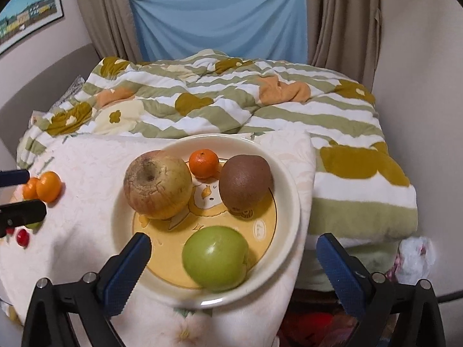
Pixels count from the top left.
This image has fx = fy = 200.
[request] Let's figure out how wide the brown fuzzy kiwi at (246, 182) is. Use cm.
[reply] about 5.4 centimeters
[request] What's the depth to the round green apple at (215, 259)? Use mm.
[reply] about 134 millimeters
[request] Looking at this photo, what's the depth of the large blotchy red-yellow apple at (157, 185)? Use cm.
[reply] about 16.9 centimeters
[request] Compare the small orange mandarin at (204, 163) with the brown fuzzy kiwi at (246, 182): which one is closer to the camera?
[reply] the brown fuzzy kiwi
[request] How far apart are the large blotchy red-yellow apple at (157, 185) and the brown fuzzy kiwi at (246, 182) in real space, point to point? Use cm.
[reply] about 8.2 centimeters
